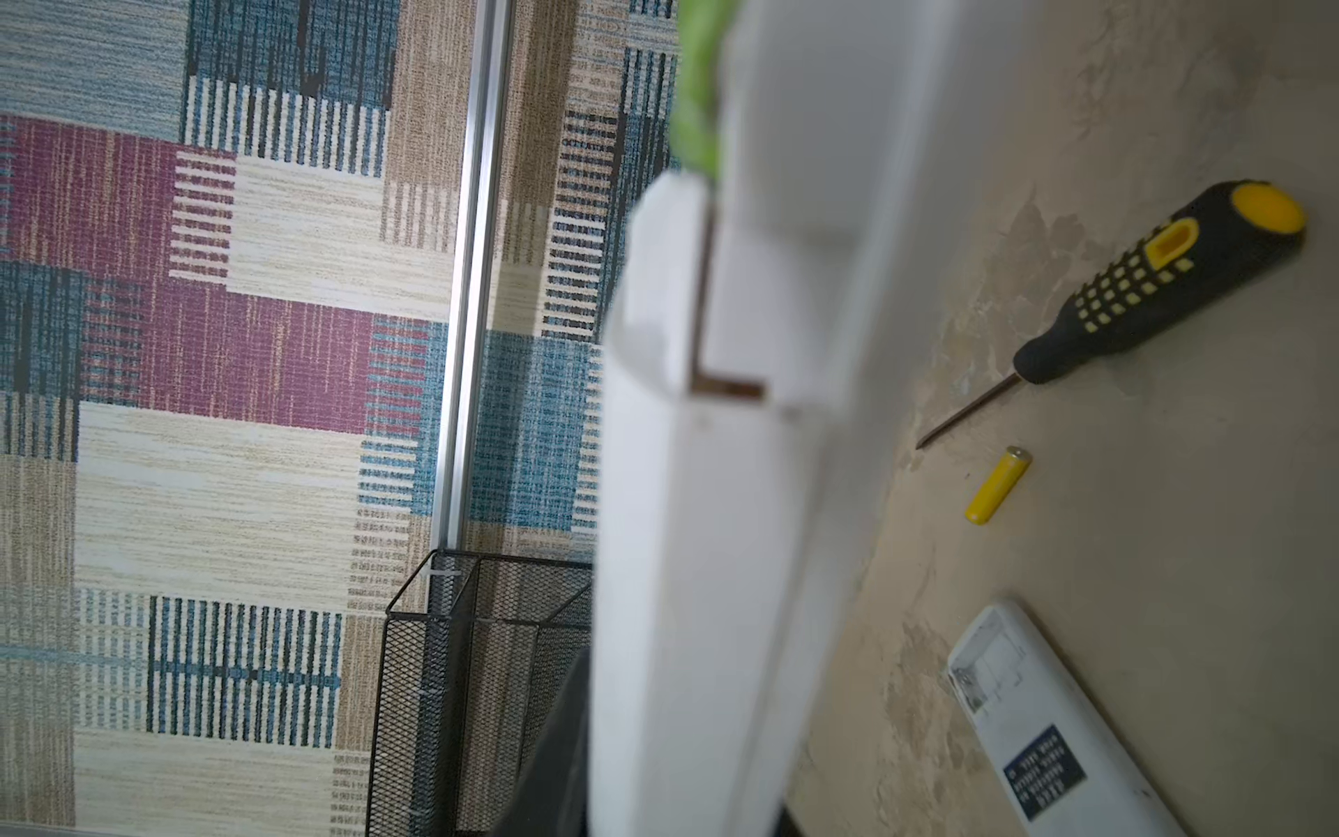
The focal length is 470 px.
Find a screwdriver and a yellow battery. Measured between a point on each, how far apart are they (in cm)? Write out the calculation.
Screwdriver: pixel (1123, 318), depth ≈ 16.9 cm
Yellow battery: pixel (1015, 460), depth ≈ 22.5 cm
Difference in the image plane ≈ 5.5 cm
Depth difference = 22.5 − 16.9 = 5.6 cm
Distance = √(difference in the image plane² + depth difference²) = √(5.5² + 5.6²) = 7.8 cm
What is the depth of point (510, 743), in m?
0.577
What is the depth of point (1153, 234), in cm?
15.9
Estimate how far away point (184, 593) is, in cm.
54.3
